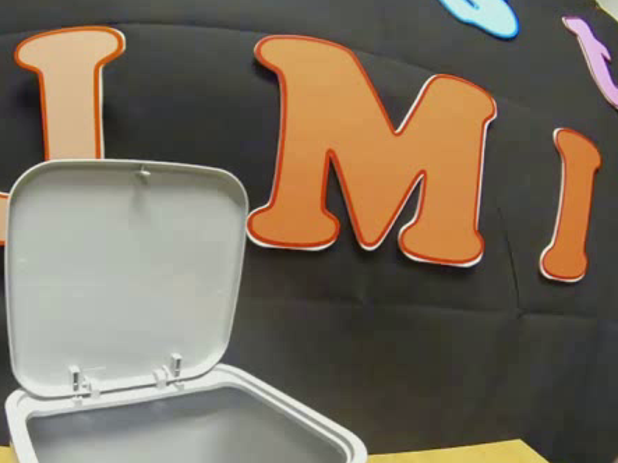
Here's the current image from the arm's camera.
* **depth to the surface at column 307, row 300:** 24.3 inches
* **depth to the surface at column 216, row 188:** 14.8 inches
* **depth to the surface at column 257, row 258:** 22.8 inches
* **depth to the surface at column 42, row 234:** 11.0 inches
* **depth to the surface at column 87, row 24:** 18.8 inches
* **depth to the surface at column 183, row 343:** 15.0 inches
